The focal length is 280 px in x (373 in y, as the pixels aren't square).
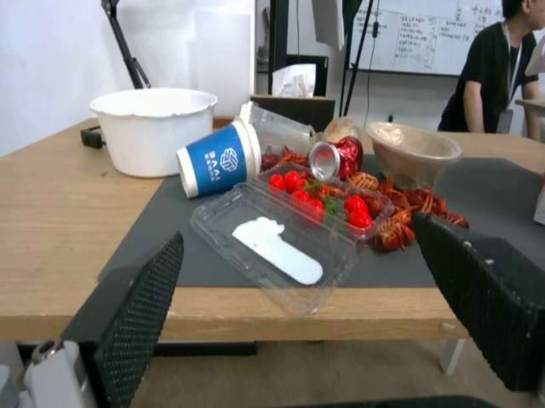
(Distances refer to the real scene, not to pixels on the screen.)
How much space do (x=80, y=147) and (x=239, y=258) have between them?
1.642 feet

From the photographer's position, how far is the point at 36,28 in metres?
0.71

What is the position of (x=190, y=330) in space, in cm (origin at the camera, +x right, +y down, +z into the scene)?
(-7.6, 8.2, 24.4)

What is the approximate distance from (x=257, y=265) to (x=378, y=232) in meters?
0.15

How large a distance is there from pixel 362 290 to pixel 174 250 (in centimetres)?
21.6

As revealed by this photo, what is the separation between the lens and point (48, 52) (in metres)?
0.73

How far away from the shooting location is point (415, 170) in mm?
431

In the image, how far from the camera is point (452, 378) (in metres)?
1.09

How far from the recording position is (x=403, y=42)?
2378 millimetres

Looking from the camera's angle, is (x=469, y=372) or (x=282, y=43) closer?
(x=282, y=43)

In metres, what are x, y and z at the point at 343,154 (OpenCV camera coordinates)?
(0.118, -0.071, 0.480)

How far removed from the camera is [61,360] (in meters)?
0.06

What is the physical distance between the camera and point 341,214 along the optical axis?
368 mm

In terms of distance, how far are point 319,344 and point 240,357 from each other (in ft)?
1.10

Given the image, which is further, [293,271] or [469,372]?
[469,372]

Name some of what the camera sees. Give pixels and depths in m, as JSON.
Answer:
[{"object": "dark mat", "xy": [487, 187], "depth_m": 0.500}, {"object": "red can", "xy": [335, 159], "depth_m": 0.429}, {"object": "table", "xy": [57, 209], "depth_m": 0.373}, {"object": "tipped blue cup", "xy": [218, 161], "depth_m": 0.407}]

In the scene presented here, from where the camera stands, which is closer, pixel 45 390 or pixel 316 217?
pixel 45 390

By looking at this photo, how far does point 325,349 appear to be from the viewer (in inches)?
45.58
